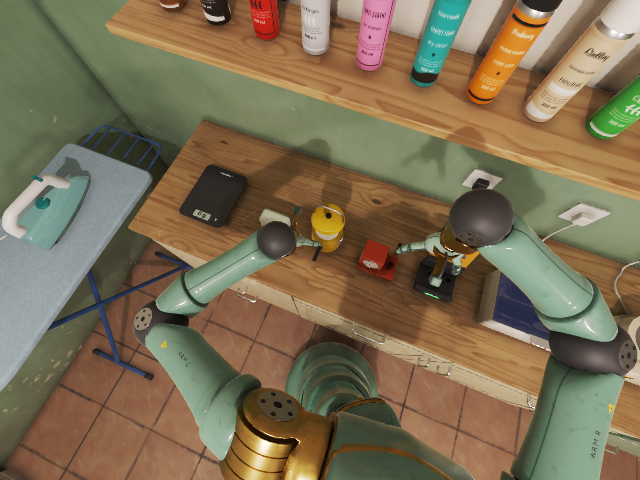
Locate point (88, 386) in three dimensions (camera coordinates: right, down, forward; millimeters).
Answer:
(-1267, 802, 1595)

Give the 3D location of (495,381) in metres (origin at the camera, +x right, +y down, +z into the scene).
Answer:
(0.605, 0.488, 1.005)

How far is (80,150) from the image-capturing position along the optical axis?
1094 mm

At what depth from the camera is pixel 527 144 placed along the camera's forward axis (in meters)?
0.51

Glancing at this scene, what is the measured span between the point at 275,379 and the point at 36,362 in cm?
117.2

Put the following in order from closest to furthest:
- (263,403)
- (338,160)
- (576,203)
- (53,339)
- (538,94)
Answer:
1. (263,403)
2. (538,94)
3. (576,203)
4. (338,160)
5. (53,339)

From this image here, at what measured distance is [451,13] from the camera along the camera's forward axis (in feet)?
1.42

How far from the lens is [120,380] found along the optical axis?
5.274 feet

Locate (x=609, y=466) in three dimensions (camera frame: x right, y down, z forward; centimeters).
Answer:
(148.9, 116.5, 149.9)

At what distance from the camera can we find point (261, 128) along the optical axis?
3.593 ft

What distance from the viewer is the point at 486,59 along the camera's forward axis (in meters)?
0.48

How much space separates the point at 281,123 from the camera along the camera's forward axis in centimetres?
102.5

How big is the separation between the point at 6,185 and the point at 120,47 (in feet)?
2.13

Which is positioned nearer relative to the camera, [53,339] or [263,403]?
[263,403]

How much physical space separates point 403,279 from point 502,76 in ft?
2.03

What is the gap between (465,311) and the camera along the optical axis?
92.2cm

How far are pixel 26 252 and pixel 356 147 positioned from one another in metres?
1.14

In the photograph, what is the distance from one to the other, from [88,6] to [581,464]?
4.908 feet

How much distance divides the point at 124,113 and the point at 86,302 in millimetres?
1021

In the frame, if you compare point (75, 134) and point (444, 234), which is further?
point (75, 134)

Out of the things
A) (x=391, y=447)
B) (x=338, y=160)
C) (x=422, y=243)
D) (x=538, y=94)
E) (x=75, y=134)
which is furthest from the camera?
(x=75, y=134)

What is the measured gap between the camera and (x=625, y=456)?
59.67 inches

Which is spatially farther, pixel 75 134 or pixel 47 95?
pixel 75 134
